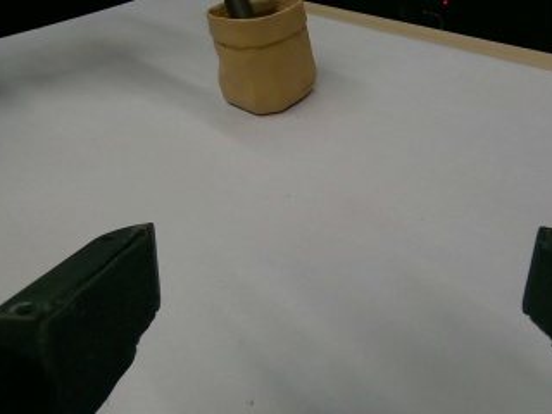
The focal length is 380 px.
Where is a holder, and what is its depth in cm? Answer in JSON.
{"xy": [263, 59], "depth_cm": 28.3}
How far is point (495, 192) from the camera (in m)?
0.232
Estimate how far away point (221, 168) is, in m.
0.269
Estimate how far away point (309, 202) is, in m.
0.237
